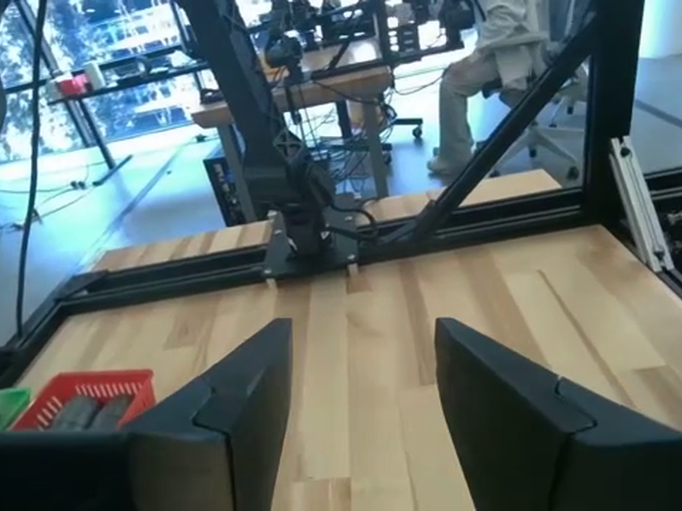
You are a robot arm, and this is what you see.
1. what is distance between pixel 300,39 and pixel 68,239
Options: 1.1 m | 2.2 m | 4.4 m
2.2 m
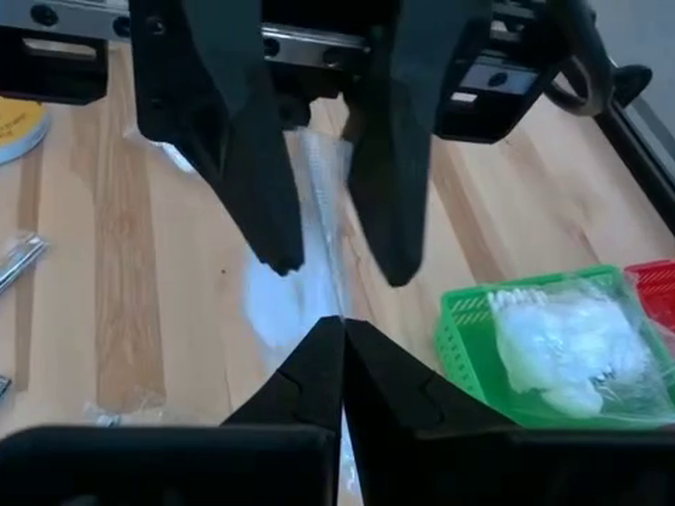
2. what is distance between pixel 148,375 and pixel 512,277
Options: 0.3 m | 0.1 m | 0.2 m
0.3 m
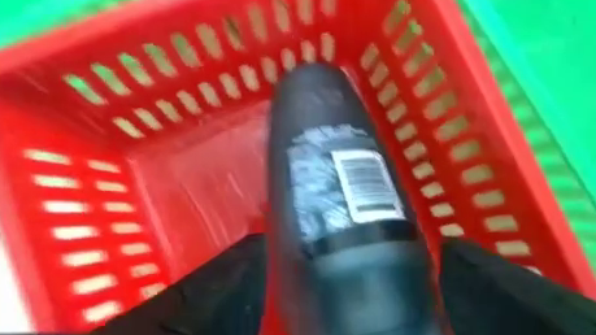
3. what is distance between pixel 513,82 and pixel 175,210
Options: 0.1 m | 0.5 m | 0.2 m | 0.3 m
0.1 m
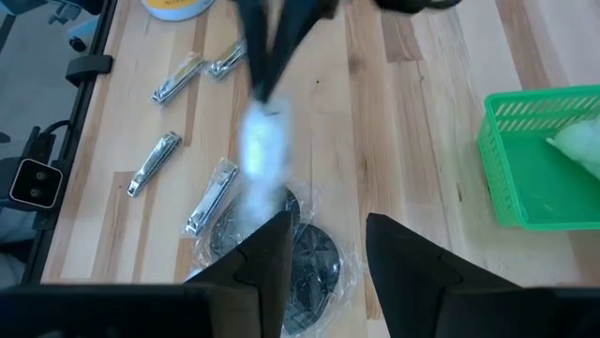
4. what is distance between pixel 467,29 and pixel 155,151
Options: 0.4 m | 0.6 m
0.4 m
